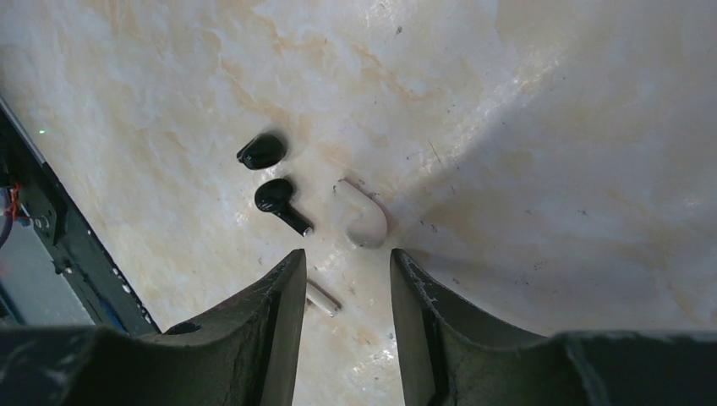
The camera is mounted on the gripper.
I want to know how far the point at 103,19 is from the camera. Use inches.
about 8.5 inches
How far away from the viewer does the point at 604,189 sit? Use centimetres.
about 10.4 centimetres
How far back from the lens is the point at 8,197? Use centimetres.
about 38.9 centimetres
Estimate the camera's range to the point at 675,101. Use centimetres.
about 9.0 centimetres
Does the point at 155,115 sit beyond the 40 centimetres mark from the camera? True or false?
false
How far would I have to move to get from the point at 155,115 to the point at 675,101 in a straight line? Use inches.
about 9.3 inches
